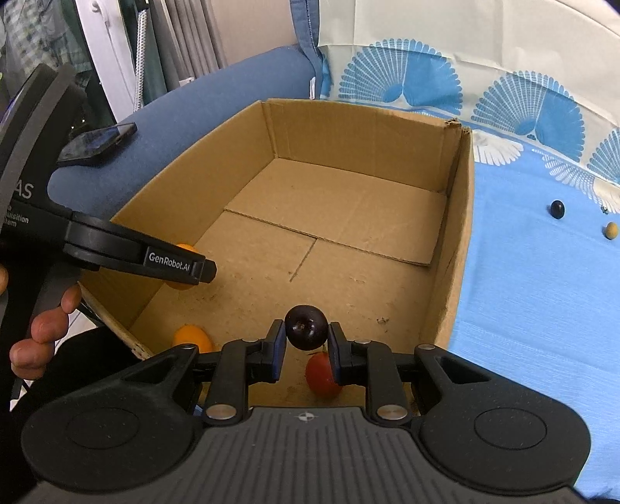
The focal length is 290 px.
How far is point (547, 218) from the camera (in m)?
0.322
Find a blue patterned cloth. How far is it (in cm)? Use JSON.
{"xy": [543, 310], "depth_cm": 24.3}
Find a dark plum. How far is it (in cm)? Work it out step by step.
Position in the image: (305, 327)
Endpoints: (305, 305), (308, 351)
Apparent span = √((308 − 305)² + (351 − 305)²) = 46 px
Actual span ≈ 2.2 cm
Depth = focal length × actual span ÷ apparent span = 290 × 2.2 ÷ 46 = 13.9 cm
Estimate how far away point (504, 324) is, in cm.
24.6
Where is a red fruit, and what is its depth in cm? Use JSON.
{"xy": [320, 374], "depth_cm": 20.2}
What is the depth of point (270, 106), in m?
0.365
